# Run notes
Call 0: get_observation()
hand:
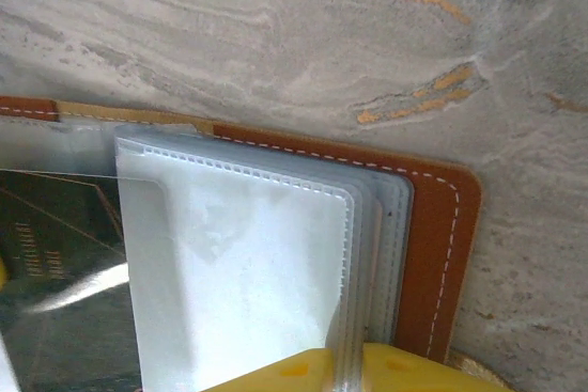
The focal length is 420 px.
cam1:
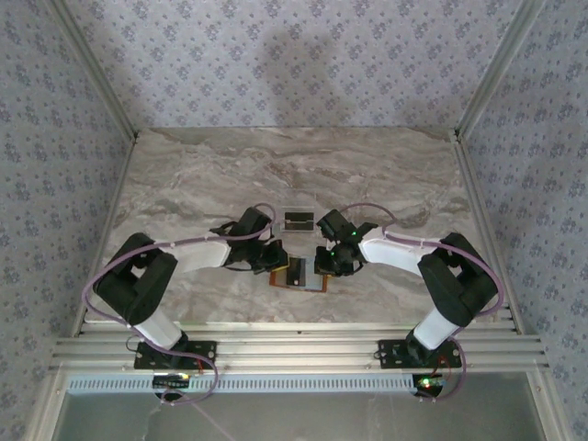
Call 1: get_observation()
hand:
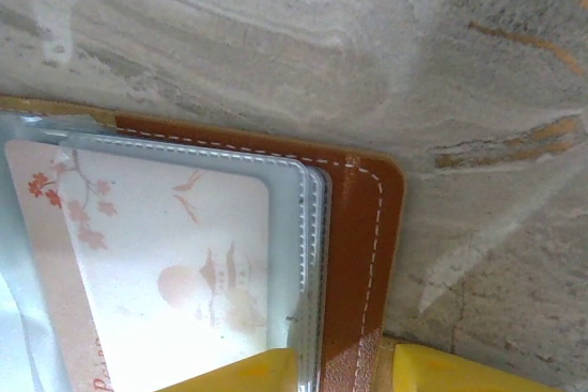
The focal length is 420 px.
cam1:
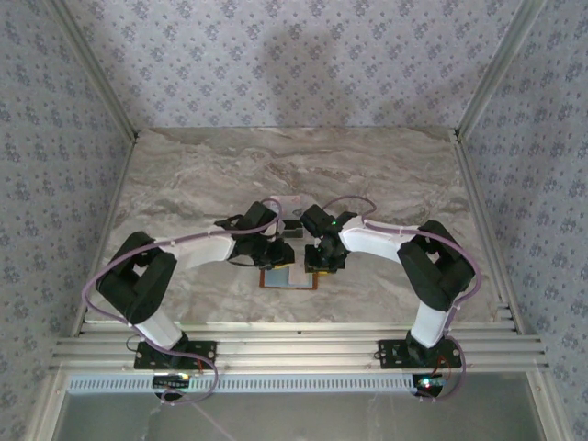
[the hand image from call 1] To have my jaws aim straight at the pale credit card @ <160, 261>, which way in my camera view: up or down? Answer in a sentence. For the jaws to point directly at the pale credit card @ <160, 261>, the camera frame direction is up.
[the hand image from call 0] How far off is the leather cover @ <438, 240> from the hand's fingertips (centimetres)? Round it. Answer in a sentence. The straight-line distance between the gripper tips and the leather cover @ <438, 240> is 4 centimetres.
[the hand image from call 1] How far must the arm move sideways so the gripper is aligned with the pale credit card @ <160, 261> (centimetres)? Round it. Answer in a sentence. To line the gripper up with the pale credit card @ <160, 261>, it needs to move 4 centimetres to the left.
